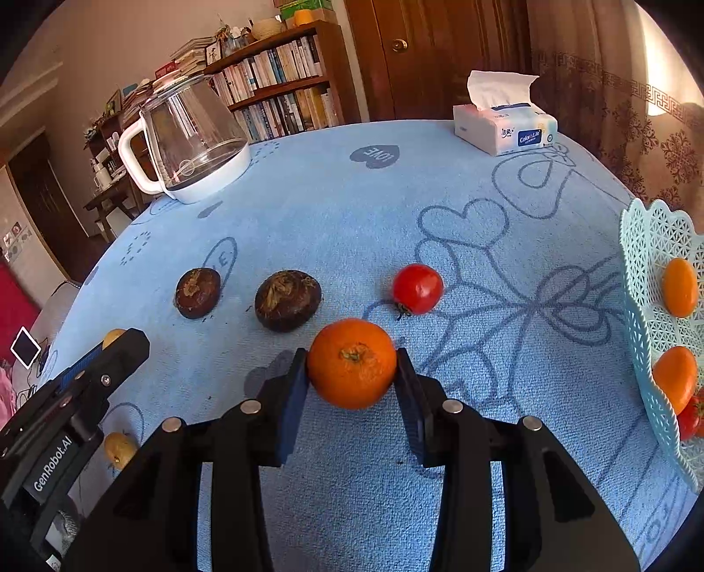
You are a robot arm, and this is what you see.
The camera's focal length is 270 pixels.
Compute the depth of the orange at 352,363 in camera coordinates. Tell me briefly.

About 9.9 centimetres.

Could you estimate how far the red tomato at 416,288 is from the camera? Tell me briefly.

It's about 13.8 centimetres away.

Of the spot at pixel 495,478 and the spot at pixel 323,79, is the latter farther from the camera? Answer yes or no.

Yes

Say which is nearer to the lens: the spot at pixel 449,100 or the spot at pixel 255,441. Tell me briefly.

The spot at pixel 255,441 is closer.

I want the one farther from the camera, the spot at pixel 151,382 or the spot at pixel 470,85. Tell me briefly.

I think the spot at pixel 470,85.

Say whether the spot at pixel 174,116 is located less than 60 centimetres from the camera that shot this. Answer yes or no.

Yes

